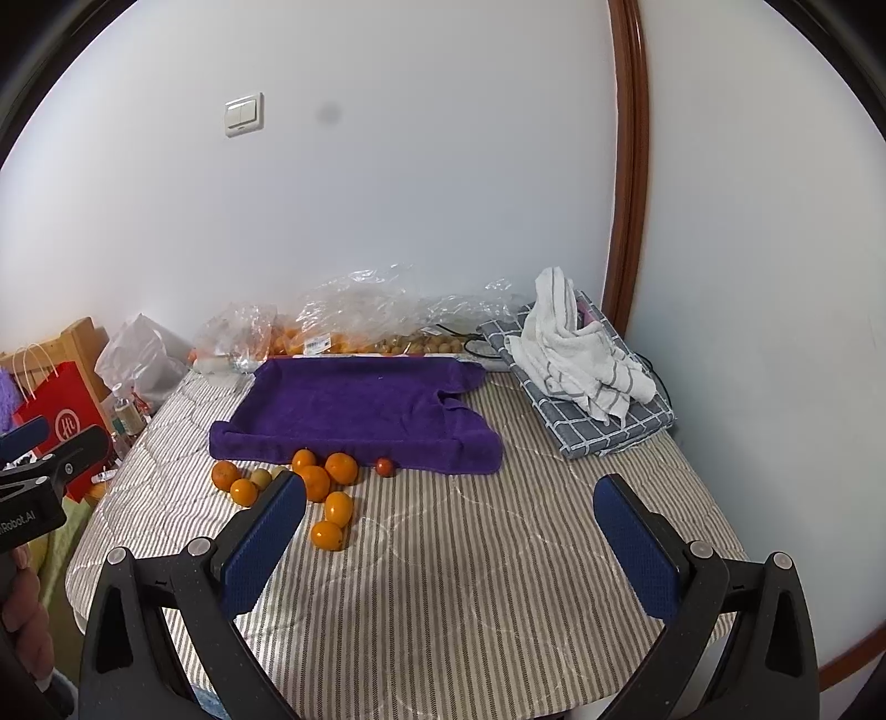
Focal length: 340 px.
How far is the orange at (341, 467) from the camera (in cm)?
39.8
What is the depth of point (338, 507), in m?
0.330
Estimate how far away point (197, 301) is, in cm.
63.6
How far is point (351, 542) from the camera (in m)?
0.319
